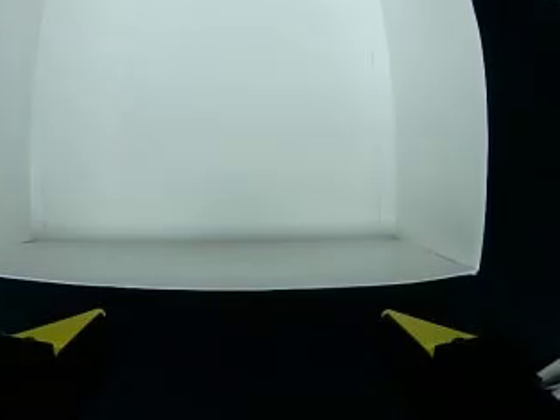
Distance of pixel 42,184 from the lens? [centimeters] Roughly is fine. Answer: 32 centimeters.
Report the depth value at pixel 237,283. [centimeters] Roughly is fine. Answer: 22 centimeters.
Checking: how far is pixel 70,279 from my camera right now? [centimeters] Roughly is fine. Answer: 20 centimeters.
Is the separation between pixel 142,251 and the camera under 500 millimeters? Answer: Yes.
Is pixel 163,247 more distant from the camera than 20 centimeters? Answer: Yes.
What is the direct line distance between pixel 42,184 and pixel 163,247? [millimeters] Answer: 148 millimeters.
